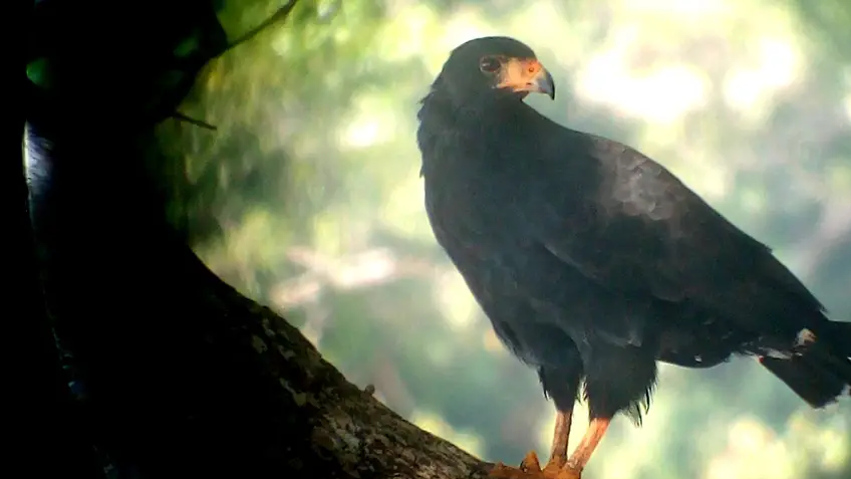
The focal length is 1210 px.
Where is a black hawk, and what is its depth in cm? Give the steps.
Pixel: (603, 265)
Edge pixels: (422, 104), (825, 403)
Apparent size = √((825 - 422)² + (403 - 104)²) = 502 px
True size ≈ 40.0 cm
Depth = focal length · true size / apparent size = 1210 · 40.0 / 502 = 96.4 cm
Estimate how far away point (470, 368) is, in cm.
97.7
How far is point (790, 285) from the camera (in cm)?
95.5
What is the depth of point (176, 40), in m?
1.013
